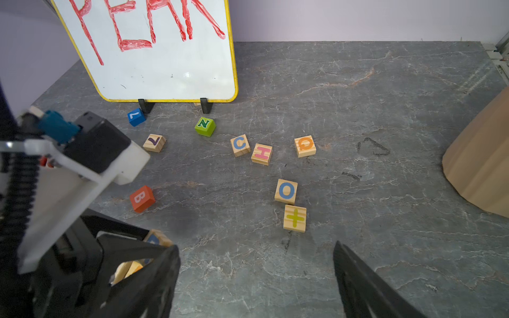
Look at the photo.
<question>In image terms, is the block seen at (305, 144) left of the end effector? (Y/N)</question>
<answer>N</answer>
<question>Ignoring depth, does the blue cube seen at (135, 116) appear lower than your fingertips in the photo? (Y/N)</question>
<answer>N</answer>
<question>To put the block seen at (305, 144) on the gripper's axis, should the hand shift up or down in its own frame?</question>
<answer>down</answer>
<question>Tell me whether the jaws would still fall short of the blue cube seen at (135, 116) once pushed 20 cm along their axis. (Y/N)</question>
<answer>Y</answer>
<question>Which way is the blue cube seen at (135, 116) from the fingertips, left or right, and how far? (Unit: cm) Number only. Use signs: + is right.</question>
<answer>-26.6</answer>
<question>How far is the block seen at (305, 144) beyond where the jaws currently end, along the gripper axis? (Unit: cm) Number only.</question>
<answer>21.8</answer>
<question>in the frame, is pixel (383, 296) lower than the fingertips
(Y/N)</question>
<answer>Y</answer>
